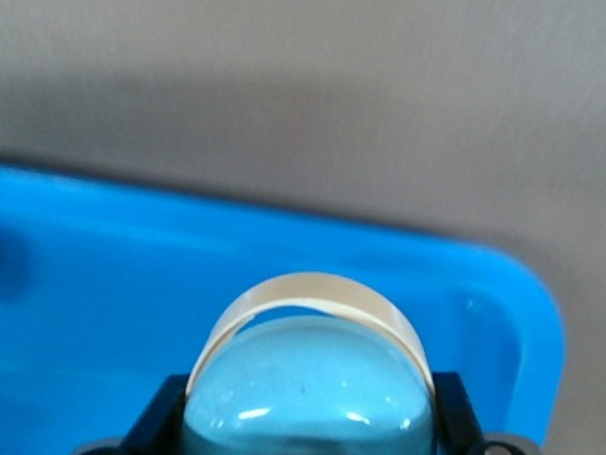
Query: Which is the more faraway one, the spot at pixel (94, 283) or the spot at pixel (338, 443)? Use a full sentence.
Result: Of the pair the spot at pixel (94, 283) and the spot at pixel (338, 443), the one farther out is the spot at pixel (94, 283).
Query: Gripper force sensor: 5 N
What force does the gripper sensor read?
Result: 5 N
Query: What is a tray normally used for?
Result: It is used for holding or carrying things.
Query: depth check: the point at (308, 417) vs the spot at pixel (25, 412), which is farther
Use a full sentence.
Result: Given the point at (308, 417) and the spot at pixel (25, 412), the farther one from the lens is the spot at pixel (25, 412).
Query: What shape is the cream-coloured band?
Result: A curved arch
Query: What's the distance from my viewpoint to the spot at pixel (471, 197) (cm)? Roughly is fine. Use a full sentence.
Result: In camera coordinates, the spot at pixel (471, 197) has a depth of 20 cm.
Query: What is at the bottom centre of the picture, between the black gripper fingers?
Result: It is a shiny, rounded light blue object with a cream band arching over it.
